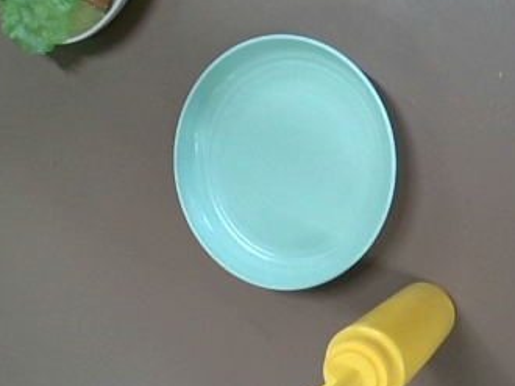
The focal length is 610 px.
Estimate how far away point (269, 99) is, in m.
0.489
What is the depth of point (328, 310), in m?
0.504
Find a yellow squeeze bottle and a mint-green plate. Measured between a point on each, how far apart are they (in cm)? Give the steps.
Yellow squeeze bottle: pixel (380, 353), depth ~ 33.2 cm
Mint-green plate: pixel (286, 144), depth ~ 49.0 cm
Difference across the image ~ 15.4 cm
Depth difference = 49.0 - 33.2 = 15.8 cm
Distance = sqrt(difference across the image**2 + depth difference**2) = sqrt(15.4**2 + 15.8**2) = 22.1 cm
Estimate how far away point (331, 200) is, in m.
0.479
